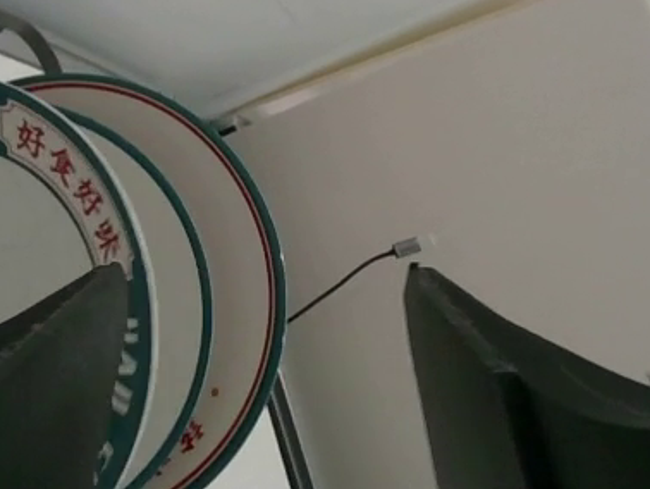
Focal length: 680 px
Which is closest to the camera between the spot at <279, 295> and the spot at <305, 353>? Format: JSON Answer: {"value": "spot at <279, 295>"}
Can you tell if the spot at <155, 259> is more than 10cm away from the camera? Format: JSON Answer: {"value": true}
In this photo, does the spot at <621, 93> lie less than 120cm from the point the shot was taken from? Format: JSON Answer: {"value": true}
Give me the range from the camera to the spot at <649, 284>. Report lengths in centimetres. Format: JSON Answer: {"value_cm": 80.9}
